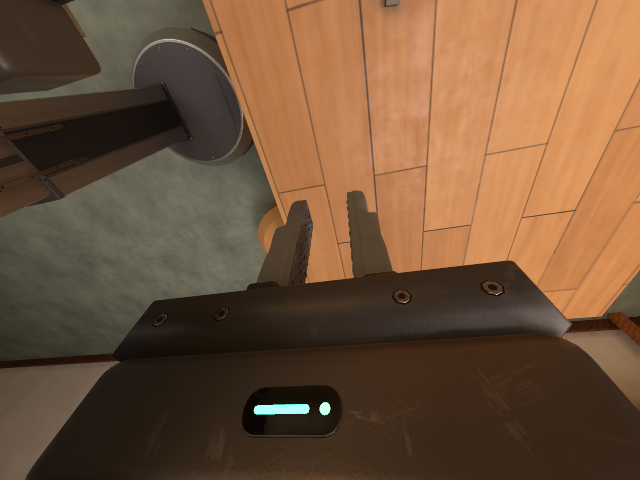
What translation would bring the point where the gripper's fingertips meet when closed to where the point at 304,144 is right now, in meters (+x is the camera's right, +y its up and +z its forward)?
(-0.041, 0.192, 0.359)

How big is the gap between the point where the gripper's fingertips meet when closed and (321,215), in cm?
46.9

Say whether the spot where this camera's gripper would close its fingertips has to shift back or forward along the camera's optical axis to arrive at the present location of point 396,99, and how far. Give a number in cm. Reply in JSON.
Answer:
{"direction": "forward", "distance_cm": 30.0}

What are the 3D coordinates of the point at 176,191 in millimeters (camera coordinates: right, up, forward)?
(-975, 329, 1560)

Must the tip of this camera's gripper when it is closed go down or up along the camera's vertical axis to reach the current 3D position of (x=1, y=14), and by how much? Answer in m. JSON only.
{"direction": "up", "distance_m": 0.046}

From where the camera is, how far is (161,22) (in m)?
1.047

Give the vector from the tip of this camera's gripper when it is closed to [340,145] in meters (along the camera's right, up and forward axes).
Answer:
(0.039, 0.189, 0.357)

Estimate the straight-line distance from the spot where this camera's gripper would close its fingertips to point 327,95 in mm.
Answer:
402

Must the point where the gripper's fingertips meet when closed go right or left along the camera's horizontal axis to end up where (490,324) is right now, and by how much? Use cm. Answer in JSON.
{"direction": "right", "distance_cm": 3.0}

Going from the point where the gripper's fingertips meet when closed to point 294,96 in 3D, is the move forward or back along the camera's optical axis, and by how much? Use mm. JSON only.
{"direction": "forward", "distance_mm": 306}

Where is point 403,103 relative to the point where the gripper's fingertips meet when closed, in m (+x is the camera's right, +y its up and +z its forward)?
(0.159, 0.250, 0.303)

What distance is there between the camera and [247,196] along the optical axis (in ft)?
5.101

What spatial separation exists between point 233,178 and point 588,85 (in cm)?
149.8

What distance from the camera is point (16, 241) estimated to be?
1.917 m

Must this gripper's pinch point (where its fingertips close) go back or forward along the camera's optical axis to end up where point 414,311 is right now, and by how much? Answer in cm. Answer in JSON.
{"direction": "back", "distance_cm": 9.7}

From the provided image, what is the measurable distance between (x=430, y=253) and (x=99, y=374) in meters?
4.150

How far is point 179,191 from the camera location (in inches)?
61.36

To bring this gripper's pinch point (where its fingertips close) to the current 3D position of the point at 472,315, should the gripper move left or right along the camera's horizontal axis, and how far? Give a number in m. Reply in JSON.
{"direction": "right", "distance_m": 0.027}

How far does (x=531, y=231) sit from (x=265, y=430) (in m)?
0.814

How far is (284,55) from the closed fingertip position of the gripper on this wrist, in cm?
42.1
